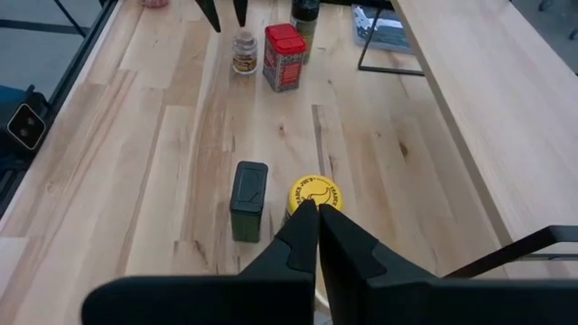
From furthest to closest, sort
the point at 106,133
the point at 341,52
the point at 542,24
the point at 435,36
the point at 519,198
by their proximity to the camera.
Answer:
the point at 542,24
the point at 341,52
the point at 106,133
the point at 435,36
the point at 519,198

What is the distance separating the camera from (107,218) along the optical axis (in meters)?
0.331

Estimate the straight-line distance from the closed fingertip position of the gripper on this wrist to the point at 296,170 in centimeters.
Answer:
29.2

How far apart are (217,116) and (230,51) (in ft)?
0.533

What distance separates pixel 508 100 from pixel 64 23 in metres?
2.096

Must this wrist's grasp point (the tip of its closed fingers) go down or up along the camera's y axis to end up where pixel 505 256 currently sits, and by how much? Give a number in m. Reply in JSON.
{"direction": "down", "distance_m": 0.050}

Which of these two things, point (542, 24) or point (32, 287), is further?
point (542, 24)

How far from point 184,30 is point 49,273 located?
44.2 centimetres

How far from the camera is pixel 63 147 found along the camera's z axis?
37.4 cm

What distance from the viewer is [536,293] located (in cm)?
3.5

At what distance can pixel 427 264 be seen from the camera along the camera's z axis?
13.72 inches

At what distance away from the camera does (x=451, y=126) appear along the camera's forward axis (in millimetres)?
286

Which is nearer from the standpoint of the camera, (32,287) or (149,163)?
(32,287)

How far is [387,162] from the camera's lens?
1.404 feet

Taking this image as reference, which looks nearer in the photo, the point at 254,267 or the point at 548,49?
the point at 254,267

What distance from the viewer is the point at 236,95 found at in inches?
18.35

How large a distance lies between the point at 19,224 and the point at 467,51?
0.549 meters

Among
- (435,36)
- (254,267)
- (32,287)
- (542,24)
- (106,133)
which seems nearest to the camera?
(254,267)

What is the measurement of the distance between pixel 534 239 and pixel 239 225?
0.783 ft

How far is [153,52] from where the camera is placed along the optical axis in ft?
1.638

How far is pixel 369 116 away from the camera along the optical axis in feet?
1.564

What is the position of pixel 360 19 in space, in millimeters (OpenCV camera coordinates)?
(151, -313, 627)

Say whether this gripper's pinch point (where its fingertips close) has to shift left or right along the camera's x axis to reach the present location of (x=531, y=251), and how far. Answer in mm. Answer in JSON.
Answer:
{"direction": "right", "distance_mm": 153}

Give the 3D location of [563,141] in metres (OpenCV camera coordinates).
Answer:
(0.265, -0.023, 0.282)

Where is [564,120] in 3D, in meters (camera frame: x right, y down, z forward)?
(0.282, -0.046, 0.300)

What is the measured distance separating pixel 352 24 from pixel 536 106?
42.0 cm

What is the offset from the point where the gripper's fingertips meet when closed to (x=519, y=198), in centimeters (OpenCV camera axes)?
(17.6, 0.9, 12.7)
